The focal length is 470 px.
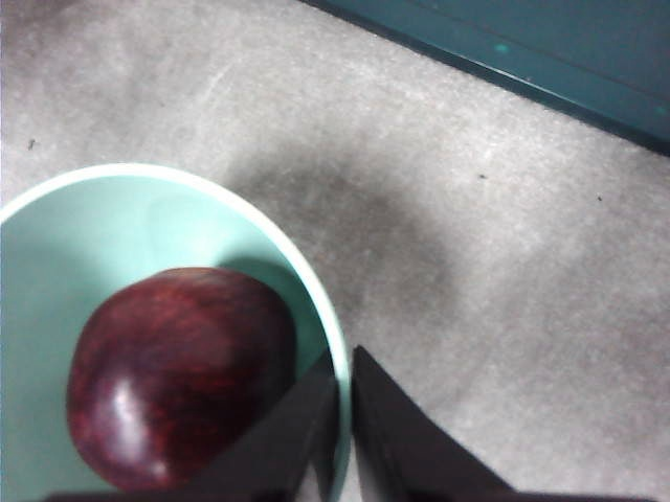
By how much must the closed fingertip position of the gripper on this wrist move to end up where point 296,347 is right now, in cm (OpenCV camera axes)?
(-1.5, 0.0, 1.8)

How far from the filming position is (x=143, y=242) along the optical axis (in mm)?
143

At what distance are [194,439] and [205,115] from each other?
12.5 cm

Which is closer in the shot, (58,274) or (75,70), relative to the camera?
(58,274)

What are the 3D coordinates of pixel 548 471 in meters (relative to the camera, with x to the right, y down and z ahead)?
(0.060, 0.065, 0.139)

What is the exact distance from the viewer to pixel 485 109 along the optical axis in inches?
5.99

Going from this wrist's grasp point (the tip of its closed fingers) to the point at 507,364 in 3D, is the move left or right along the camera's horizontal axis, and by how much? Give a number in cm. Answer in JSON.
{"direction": "right", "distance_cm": 4.9}

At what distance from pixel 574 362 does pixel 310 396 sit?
0.087 metres

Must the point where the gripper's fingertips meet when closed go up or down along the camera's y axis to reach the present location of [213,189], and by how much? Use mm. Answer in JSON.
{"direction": "up", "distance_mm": 43}

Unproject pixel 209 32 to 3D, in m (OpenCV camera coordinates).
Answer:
(-0.053, -0.086, 0.187)

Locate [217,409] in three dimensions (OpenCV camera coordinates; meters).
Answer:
(-0.029, 0.037, 0.110)

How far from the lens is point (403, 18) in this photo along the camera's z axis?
0.157m

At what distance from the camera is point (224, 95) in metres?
0.183

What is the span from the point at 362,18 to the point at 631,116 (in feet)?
0.296

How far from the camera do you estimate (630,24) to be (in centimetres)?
13.8

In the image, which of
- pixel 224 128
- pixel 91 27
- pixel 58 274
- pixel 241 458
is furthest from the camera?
pixel 91 27

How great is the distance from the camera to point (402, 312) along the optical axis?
0.155m

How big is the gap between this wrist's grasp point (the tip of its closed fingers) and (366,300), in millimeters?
39

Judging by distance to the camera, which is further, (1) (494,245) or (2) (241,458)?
(1) (494,245)

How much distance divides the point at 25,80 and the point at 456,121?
7.76 inches

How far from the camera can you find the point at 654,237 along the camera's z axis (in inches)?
5.31

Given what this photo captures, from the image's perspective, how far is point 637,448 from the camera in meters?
0.132

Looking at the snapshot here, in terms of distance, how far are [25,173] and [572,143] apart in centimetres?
22.3

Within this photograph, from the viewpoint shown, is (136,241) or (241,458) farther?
(136,241)

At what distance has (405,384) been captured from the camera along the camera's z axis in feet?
0.504

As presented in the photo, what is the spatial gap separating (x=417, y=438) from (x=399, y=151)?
0.104m

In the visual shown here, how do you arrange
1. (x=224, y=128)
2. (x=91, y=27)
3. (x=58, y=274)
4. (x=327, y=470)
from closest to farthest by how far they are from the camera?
(x=327, y=470), (x=58, y=274), (x=224, y=128), (x=91, y=27)
